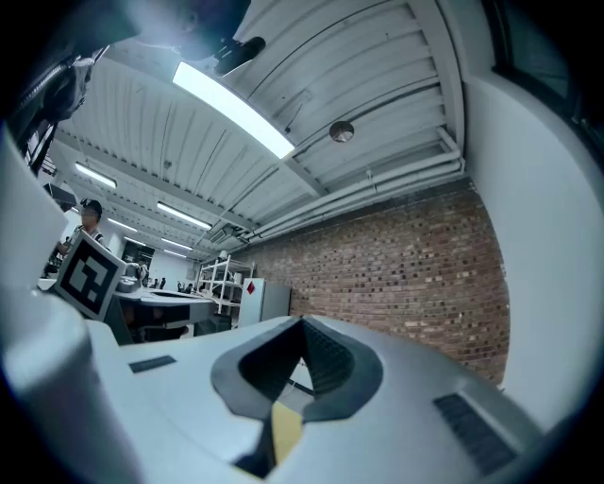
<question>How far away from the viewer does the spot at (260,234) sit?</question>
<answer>The z-distance from the camera to the spot at (260,234) is 2.73 meters.</answer>
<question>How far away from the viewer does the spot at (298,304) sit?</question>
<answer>The z-distance from the camera to the spot at (298,304) is 1.94 meters.</answer>
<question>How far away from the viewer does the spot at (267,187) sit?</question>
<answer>The z-distance from the camera to the spot at (267,187) is 2.06 meters.</answer>
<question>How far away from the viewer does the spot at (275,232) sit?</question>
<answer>The z-distance from the camera to the spot at (275,232) is 2.54 meters.</answer>
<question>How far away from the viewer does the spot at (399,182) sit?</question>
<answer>The z-distance from the camera to the spot at (399,182) is 1.26 meters.</answer>
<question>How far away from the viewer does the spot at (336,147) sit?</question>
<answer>The z-distance from the camera to the spot at (336,147) is 1.38 meters.</answer>
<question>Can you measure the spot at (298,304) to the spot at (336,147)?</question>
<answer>The vector from the spot at (298,304) to the spot at (336,147) has a length of 2.06 meters.</answer>
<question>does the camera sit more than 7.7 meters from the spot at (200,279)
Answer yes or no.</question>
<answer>No.</answer>
